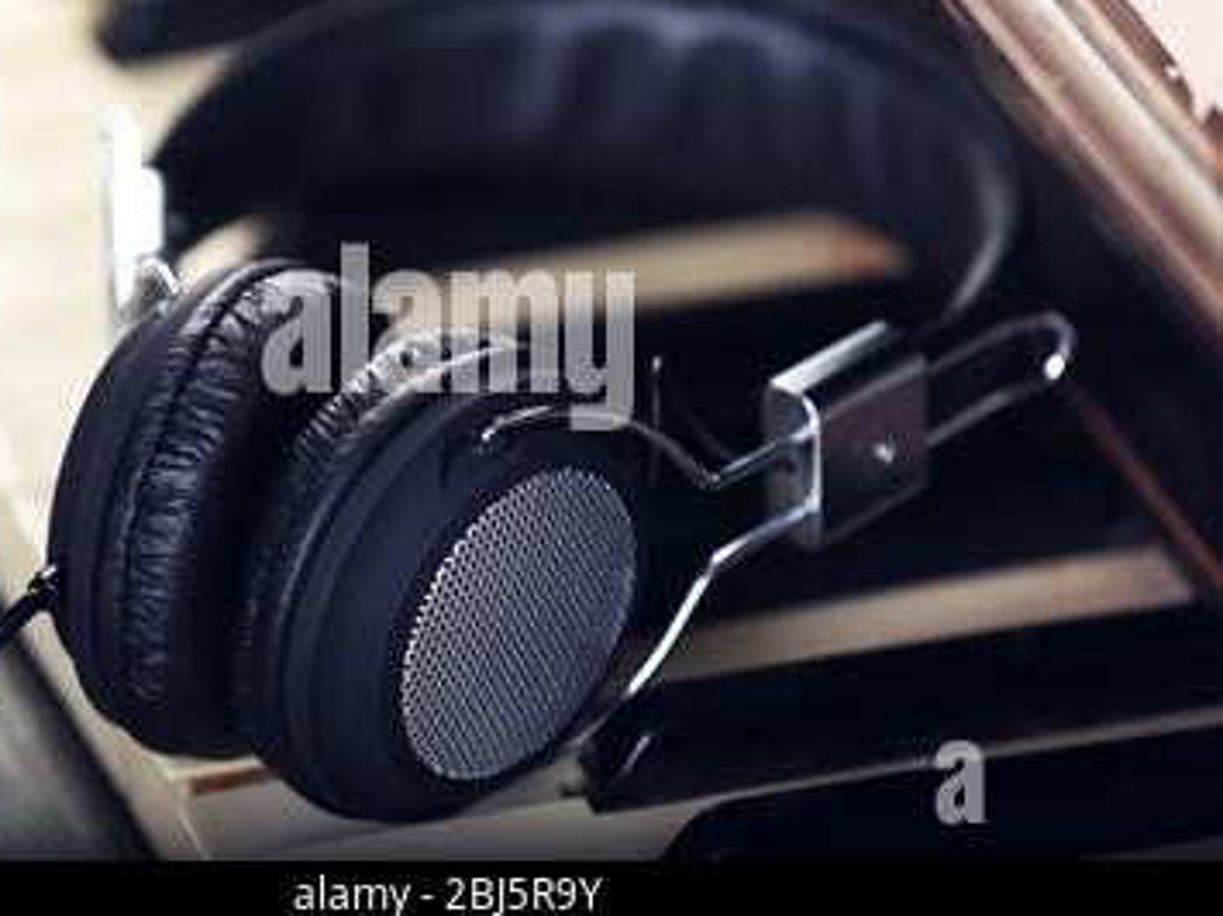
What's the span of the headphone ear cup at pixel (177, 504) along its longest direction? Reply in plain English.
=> The length of the headphone ear cup at pixel (177, 504) is about 63 mm.
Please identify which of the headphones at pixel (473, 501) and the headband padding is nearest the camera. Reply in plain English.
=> In the comparison between the headphones at pixel (473, 501) and the headband padding, the closer to the camera is the headphones.
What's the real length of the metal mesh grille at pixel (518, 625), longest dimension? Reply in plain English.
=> The longest side of the metal mesh grille at pixel (518, 625) is approximately 46 mm.
